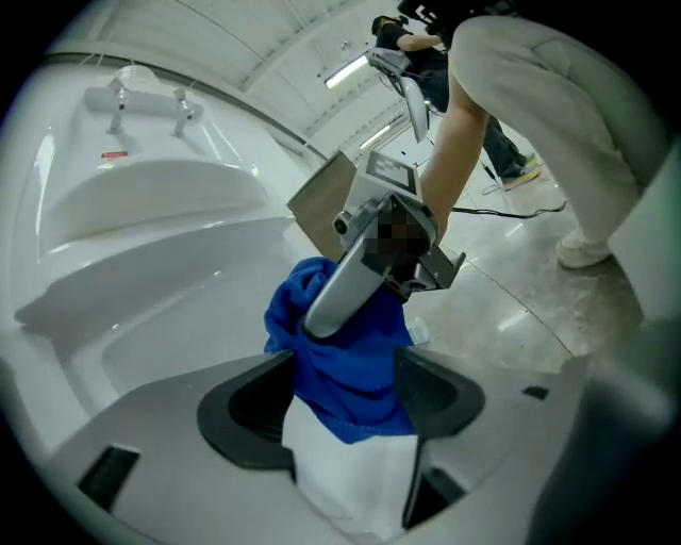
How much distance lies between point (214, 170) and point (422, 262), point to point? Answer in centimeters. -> 21.0 centimeters
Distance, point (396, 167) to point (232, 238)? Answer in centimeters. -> Around 18.3 centimeters.
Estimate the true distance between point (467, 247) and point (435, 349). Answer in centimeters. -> Somewhere around 49.0 centimeters.
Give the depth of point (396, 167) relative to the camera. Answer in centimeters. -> Approximately 13.6 centimeters.
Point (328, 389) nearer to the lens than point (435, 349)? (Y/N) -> Y.
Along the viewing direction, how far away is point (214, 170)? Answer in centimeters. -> Point (214, 170) sits about 10.8 centimeters away.
